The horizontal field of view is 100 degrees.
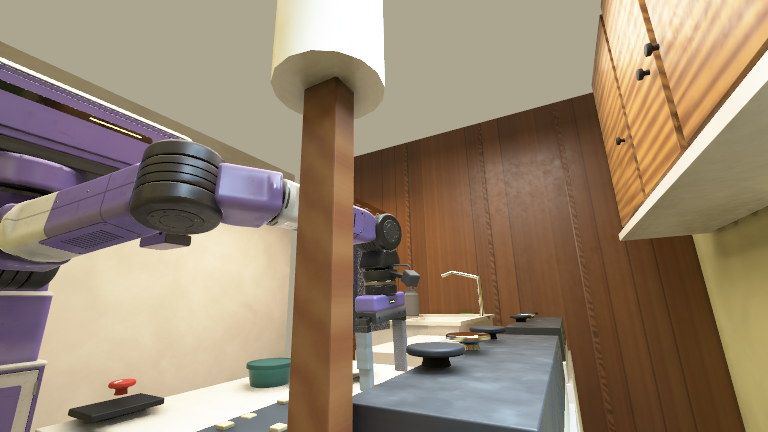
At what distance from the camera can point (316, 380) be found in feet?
0.776

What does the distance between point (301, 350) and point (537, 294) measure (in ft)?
7.943

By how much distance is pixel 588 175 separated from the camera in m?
2.330

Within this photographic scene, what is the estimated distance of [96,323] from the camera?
2065 mm

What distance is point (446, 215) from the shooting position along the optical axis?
9.135ft

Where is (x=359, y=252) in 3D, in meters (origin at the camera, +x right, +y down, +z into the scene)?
(-0.112, 0.167, 1.480)

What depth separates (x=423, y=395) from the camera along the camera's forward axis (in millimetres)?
277

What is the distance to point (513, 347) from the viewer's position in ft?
1.793

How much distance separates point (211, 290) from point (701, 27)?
124.83 inches

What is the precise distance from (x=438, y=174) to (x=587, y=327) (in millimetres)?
1599

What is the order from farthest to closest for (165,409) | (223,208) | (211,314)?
(211,314)
(165,409)
(223,208)

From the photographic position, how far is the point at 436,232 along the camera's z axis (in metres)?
2.795

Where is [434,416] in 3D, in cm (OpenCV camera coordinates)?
(3.6, 14.3, 23.0)

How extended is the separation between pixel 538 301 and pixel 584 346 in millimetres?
375

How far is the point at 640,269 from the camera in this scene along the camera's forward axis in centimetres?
207.1

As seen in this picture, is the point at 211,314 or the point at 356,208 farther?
the point at 211,314

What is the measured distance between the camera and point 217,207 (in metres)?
0.421

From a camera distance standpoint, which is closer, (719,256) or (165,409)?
(165,409)

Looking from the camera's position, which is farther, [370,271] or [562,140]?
[562,140]

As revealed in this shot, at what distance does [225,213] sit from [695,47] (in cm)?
104.3

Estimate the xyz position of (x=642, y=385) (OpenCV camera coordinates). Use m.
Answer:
(1.557, 1.021, 1.946)

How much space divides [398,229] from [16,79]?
681 mm

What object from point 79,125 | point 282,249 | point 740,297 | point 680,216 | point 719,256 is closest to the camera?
point 79,125
